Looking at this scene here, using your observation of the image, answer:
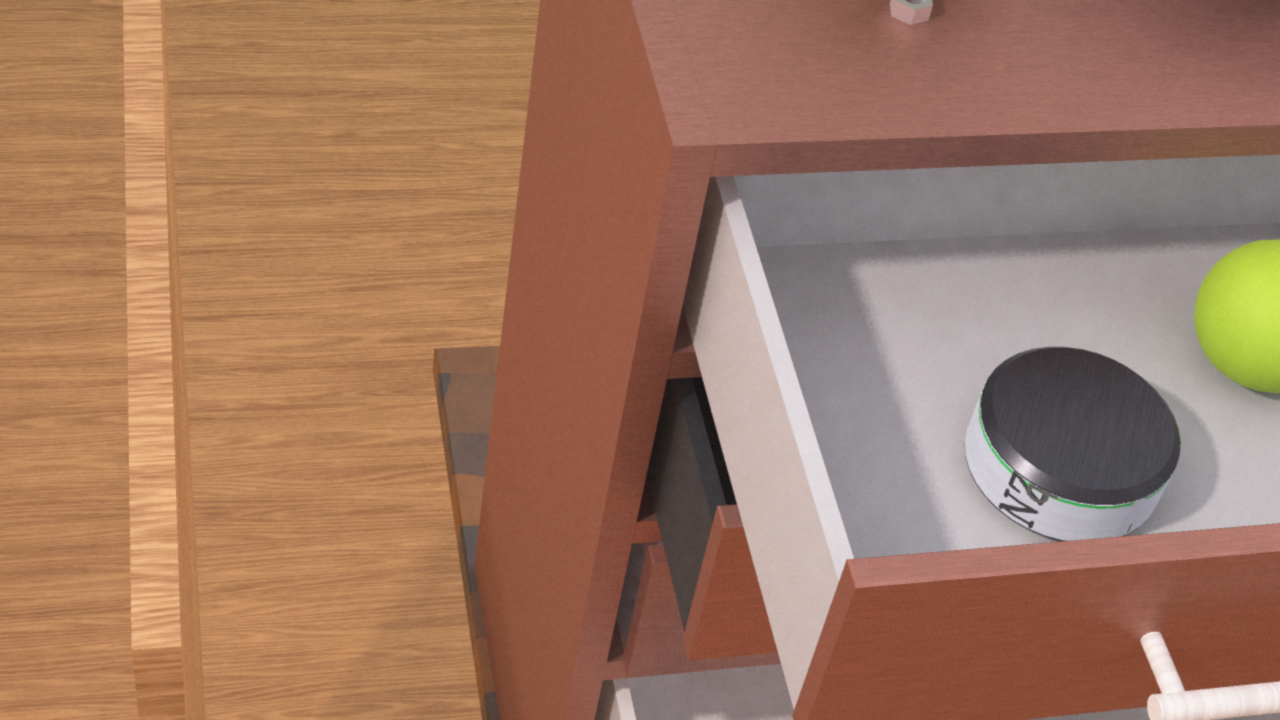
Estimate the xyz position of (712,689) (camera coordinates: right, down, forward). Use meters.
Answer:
(0.043, 0.197, 1.207)

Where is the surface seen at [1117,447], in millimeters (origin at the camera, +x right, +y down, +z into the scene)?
(196, 36, 829)

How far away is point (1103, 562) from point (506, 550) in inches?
24.35

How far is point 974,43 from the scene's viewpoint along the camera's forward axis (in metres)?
0.856

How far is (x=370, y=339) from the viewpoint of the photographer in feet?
9.059

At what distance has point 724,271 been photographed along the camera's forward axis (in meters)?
0.831

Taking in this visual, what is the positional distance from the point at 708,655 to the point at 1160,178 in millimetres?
307

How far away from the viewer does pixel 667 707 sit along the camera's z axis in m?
1.194

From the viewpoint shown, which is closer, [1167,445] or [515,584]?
[1167,445]

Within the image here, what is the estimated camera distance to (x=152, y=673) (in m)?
0.855

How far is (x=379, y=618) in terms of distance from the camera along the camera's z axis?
8.085 ft

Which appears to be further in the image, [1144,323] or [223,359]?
[223,359]

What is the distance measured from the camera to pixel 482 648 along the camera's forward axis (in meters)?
1.377

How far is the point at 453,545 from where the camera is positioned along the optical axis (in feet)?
8.368

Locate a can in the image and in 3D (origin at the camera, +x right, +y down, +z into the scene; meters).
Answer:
(1071,444), at (0.177, 0.035, 0.827)

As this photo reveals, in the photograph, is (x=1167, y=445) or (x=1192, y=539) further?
(x=1167, y=445)

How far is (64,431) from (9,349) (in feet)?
0.530

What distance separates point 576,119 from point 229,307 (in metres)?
1.872
